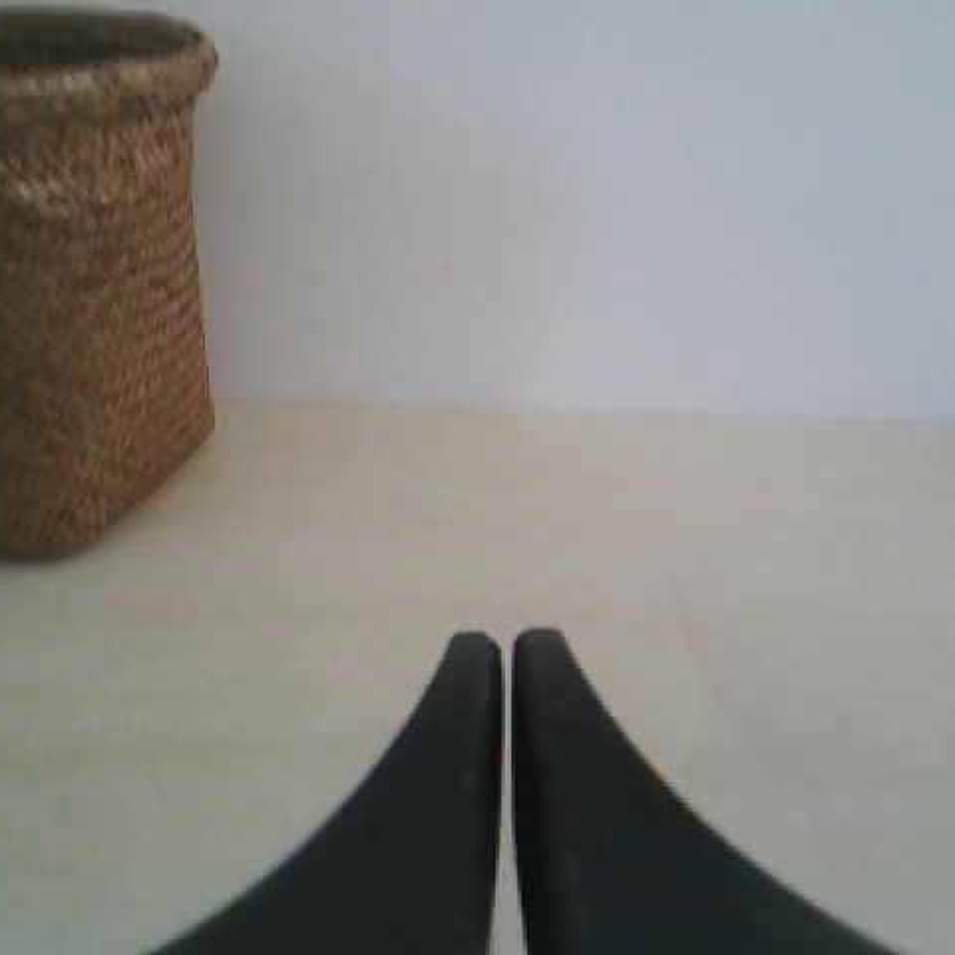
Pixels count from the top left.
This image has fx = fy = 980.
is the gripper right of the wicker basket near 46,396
yes
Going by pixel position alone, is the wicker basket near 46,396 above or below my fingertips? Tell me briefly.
In the photo, the wicker basket near 46,396 is above the fingertips.
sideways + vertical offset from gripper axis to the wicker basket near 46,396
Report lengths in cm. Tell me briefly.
Shift 21.7 cm left and 7.3 cm down.
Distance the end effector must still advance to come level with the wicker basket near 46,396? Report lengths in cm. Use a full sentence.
Along the tool axis, the wicker basket near 46,396 sits beyond the tool tip by 34.6 cm.
